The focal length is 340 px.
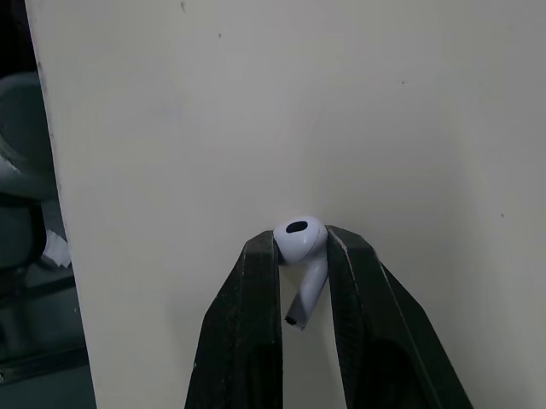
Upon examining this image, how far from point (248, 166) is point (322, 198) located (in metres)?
0.025

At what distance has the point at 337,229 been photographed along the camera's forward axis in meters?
0.093

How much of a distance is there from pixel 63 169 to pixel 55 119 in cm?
1.8

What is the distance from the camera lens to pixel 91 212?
11.2cm

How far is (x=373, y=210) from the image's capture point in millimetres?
101

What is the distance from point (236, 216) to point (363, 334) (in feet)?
0.181

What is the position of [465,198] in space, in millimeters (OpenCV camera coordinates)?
(57, -2, 100)

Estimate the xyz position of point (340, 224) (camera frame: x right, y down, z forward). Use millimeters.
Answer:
(20, 6, 102)

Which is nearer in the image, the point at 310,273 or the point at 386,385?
the point at 386,385

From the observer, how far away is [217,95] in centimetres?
10.5

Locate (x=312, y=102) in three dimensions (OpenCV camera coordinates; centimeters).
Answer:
(1.2, -3.2, 10.2)

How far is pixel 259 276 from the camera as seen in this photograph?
0.237ft

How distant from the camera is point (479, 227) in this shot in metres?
0.099

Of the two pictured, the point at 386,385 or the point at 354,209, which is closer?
the point at 386,385

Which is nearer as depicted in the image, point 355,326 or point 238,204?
point 355,326

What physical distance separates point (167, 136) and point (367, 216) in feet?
0.222

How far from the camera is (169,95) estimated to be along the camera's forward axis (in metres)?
0.107

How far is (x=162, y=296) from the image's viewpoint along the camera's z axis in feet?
0.354

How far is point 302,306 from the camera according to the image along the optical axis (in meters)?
0.088

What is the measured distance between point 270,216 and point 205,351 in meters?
0.050

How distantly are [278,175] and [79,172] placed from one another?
6.8cm
